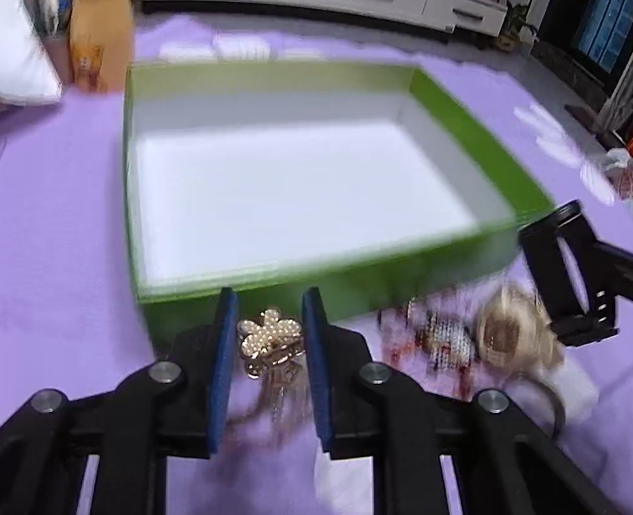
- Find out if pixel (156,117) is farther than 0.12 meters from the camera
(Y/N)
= Y.
